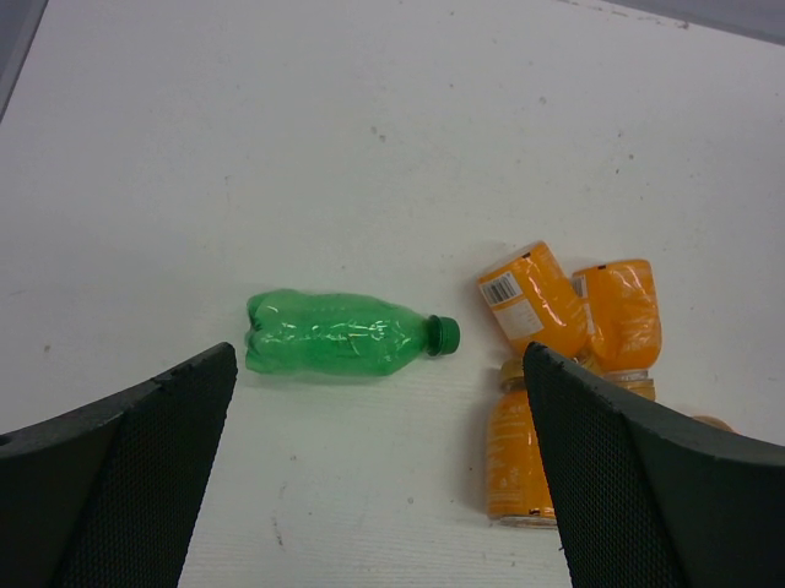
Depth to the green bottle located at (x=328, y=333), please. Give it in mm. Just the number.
332
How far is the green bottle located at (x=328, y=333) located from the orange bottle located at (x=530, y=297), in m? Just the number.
0.153
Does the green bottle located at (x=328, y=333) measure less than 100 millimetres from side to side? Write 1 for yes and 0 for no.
1
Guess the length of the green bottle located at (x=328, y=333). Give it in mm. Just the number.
156
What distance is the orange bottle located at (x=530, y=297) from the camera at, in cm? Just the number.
36.1
